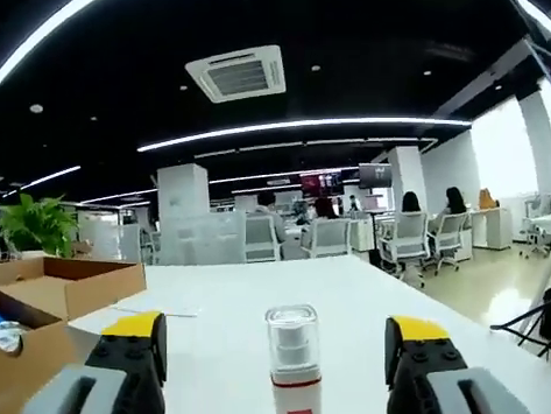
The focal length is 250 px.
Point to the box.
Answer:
(14, 310)

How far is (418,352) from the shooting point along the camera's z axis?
0.07 meters

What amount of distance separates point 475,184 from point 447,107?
1.67 meters

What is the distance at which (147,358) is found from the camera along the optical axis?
66mm

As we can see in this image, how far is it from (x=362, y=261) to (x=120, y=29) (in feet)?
8.58

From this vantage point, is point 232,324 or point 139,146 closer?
point 232,324

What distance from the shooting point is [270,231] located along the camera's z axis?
2668mm

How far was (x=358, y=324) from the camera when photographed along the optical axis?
339 mm

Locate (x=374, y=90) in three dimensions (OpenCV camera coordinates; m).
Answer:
(1.471, -1.717, 3.124)

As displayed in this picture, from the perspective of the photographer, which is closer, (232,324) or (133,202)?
(232,324)

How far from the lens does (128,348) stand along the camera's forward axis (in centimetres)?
6.8

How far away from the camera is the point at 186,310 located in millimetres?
459

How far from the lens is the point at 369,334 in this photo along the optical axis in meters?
0.30

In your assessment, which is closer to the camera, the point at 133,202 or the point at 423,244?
the point at 423,244

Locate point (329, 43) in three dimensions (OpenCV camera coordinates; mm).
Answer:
(589, -1754, 2175)

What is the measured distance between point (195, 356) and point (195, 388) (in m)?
0.08

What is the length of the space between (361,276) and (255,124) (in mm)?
3697

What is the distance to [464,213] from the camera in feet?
8.14
